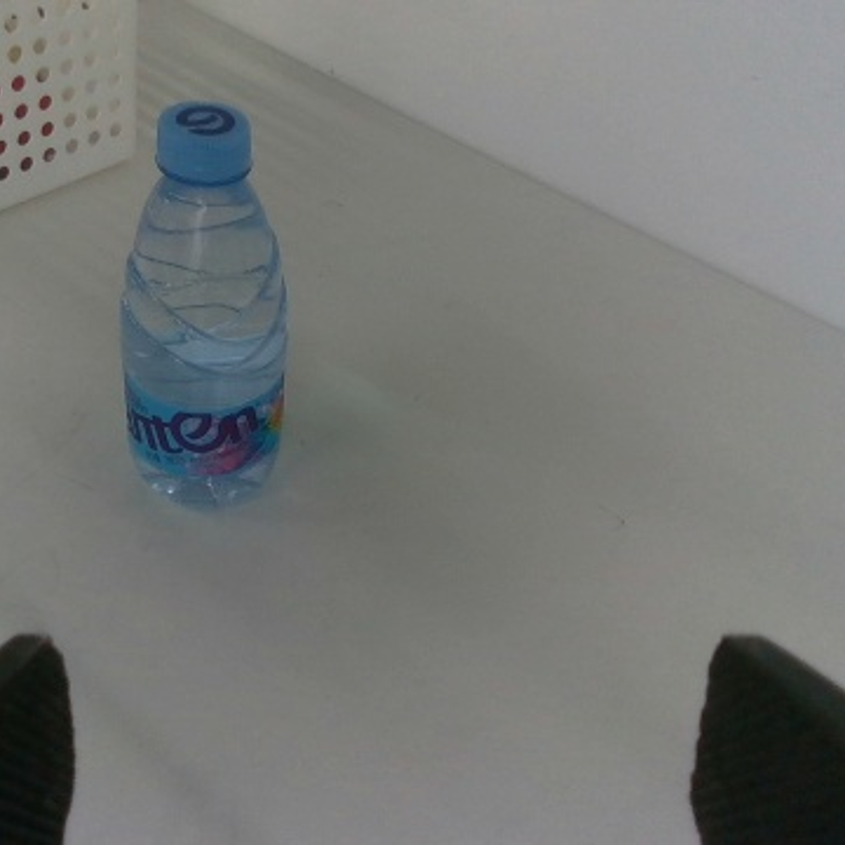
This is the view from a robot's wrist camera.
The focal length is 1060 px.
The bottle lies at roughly 375 millimeters from the camera.
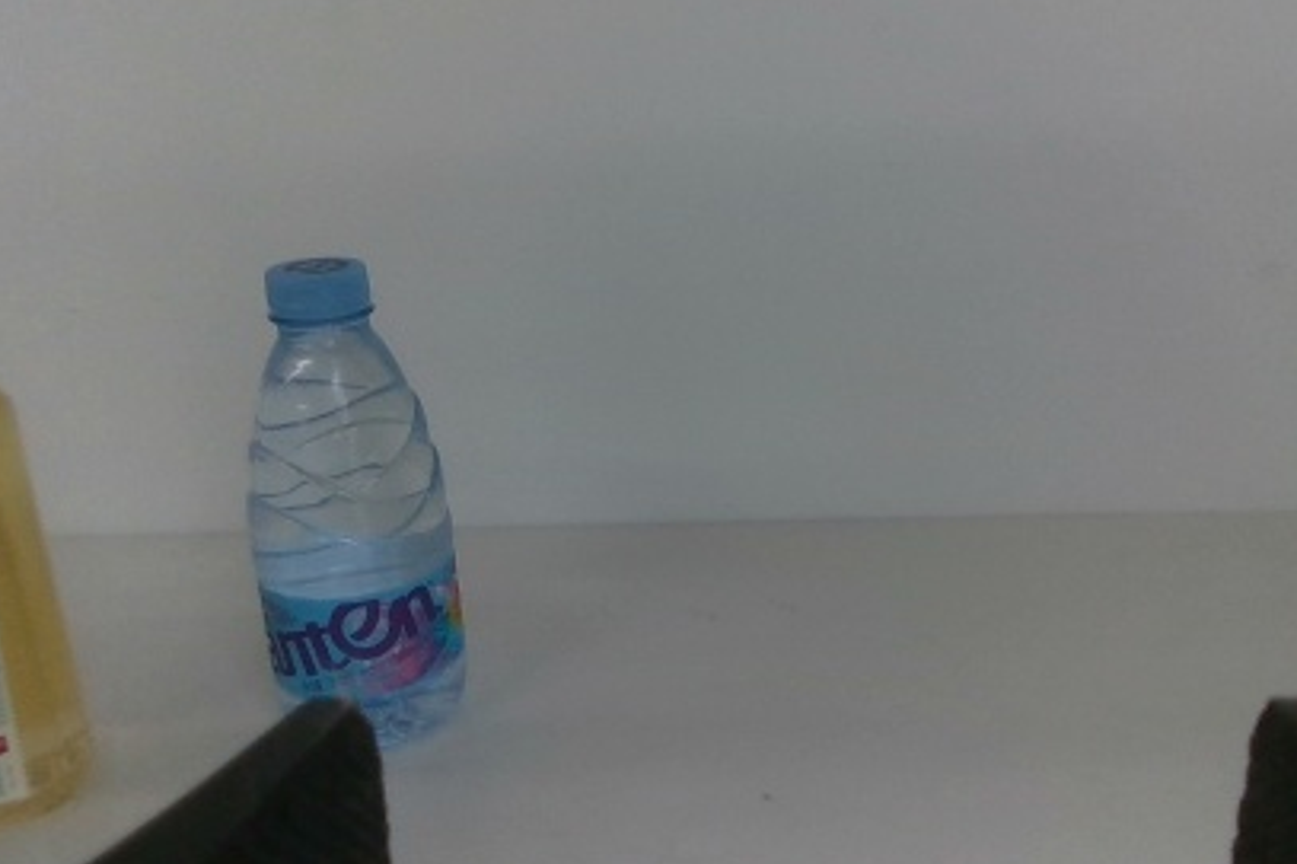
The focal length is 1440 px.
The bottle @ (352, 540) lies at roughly 468 millimeters from the camera.
